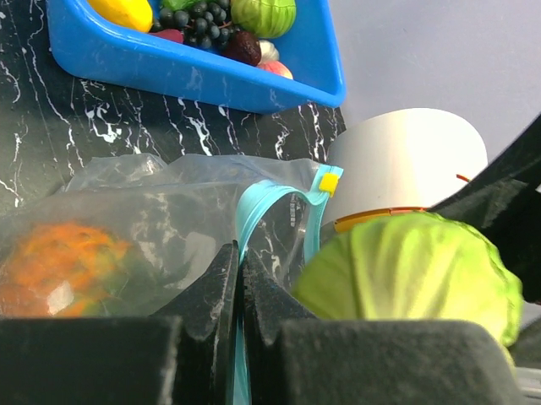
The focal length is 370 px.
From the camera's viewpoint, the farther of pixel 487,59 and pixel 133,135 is pixel 487,59.
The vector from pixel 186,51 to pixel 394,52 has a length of 547 mm.
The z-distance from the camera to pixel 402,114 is 526 mm.
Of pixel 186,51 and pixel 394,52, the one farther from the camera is pixel 394,52.
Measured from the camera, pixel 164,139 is 440 mm away.
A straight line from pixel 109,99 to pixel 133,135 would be 46 mm long.
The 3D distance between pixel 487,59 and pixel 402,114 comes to 256 mm.
